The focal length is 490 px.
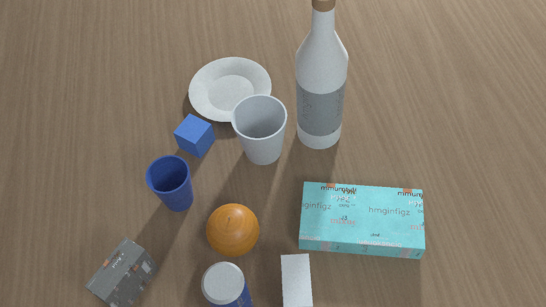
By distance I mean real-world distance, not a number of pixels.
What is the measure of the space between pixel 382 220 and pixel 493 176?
219 millimetres

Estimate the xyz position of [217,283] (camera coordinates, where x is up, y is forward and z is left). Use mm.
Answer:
(-157, 596, 66)

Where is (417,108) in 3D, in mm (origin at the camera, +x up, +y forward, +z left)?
(81, 882, -258)

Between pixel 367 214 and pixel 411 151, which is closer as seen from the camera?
pixel 367 214

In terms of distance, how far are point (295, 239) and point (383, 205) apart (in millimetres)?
143

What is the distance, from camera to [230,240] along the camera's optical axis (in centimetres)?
70.0

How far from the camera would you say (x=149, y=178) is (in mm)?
749

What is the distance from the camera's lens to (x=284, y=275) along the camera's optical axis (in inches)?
25.79

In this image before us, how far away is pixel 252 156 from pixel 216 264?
0.806 ft

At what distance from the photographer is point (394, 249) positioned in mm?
713

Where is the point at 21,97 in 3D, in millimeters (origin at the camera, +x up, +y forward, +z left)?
(107, 949, 483)

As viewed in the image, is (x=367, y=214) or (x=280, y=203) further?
(x=280, y=203)

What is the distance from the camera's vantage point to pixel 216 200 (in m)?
0.807

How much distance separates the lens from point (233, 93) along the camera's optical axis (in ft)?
3.014

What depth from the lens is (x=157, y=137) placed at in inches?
34.67

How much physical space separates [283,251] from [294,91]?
313mm

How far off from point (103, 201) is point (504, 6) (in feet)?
2.822

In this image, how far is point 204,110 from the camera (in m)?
0.889

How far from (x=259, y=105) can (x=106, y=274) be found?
0.346 meters

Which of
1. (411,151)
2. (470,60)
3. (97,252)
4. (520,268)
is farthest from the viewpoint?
(470,60)

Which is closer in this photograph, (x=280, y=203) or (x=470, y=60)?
(x=280, y=203)

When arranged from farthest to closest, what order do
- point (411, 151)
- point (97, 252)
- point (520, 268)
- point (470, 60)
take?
point (470, 60) > point (411, 151) > point (97, 252) > point (520, 268)

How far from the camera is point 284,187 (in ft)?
2.663
